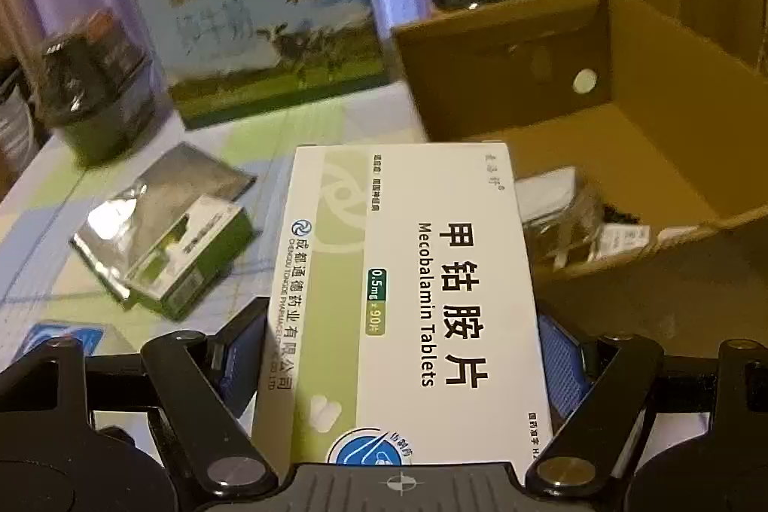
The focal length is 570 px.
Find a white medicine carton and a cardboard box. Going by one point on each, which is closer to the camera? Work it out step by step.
White medicine carton: pixel (403, 341), depth ~ 12.2 cm
Cardboard box: pixel (583, 79), depth ~ 53.3 cm
Depths: 12.2 < 53.3
Answer: white medicine carton
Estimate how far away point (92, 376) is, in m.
0.08
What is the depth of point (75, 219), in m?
0.58
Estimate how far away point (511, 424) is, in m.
0.11
